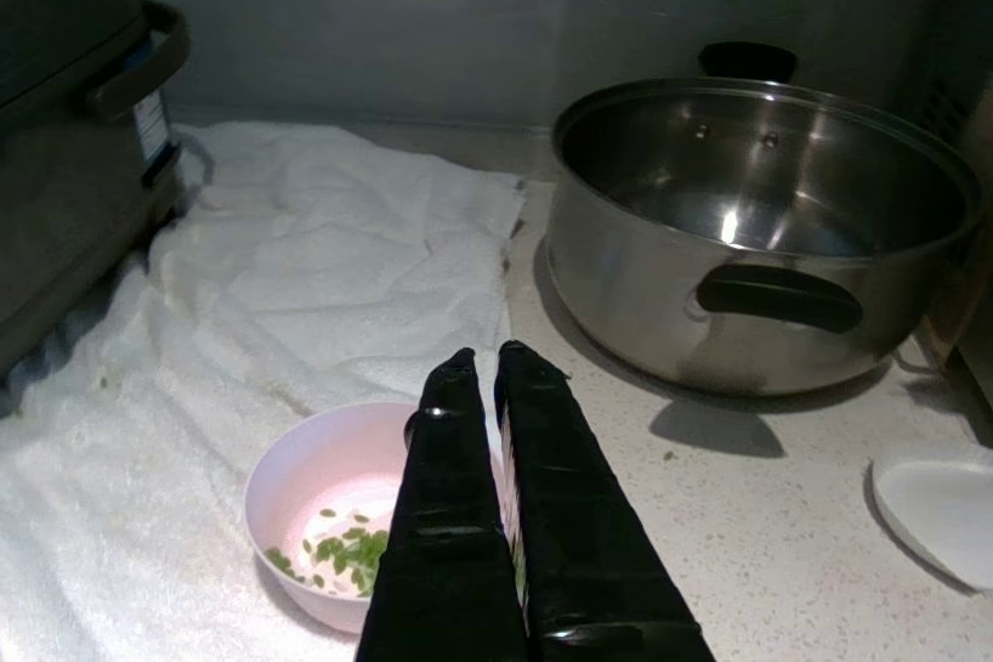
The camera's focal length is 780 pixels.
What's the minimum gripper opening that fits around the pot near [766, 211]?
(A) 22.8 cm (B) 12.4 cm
(A)
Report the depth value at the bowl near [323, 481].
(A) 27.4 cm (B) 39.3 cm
(B)
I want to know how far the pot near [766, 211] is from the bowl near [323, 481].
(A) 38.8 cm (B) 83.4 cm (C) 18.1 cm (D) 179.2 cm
(A)
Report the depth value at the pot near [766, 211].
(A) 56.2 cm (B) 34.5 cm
(A)
